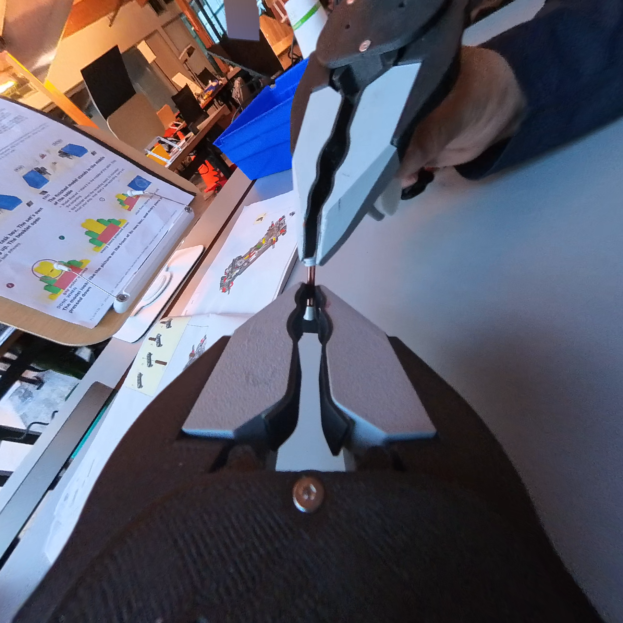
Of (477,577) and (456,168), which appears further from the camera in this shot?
(456,168)

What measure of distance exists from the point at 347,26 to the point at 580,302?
201 mm

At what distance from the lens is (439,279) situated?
0.659 feet

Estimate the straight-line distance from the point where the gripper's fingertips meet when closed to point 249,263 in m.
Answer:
0.241

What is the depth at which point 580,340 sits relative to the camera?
13.6 cm

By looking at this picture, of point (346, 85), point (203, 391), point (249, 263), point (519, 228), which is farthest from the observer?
point (249, 263)

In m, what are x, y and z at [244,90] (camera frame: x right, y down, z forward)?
(-0.754, -2.493, 2.942)

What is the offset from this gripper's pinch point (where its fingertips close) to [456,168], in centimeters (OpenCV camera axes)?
(13.6, -12.0, 9.4)

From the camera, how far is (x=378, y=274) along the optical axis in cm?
23.6

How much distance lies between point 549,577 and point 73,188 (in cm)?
57.8

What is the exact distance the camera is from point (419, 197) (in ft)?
0.875

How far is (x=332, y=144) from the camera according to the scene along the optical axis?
0.143m

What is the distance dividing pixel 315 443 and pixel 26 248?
445mm

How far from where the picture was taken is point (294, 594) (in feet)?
0.128

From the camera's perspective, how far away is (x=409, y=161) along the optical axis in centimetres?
14.9

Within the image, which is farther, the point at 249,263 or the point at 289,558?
the point at 249,263

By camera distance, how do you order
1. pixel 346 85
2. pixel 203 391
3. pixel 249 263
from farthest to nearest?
pixel 249 263 > pixel 346 85 > pixel 203 391

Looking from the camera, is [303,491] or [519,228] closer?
[303,491]

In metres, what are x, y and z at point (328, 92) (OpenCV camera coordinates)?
(0.010, -0.123, 0.147)

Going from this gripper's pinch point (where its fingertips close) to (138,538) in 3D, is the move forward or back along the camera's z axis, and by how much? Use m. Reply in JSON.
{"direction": "back", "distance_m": 0.108}

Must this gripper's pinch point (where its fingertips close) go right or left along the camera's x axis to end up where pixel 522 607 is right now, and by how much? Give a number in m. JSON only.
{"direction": "right", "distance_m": 0.031}

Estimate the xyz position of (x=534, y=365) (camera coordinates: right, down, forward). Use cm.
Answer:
(12.0, 2.9, 14.0)

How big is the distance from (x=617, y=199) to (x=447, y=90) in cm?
13.9

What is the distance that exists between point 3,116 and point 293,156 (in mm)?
555

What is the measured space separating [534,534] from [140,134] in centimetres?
222.9

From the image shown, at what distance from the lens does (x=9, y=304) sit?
31.6cm

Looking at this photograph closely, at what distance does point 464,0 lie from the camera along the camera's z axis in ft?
0.385
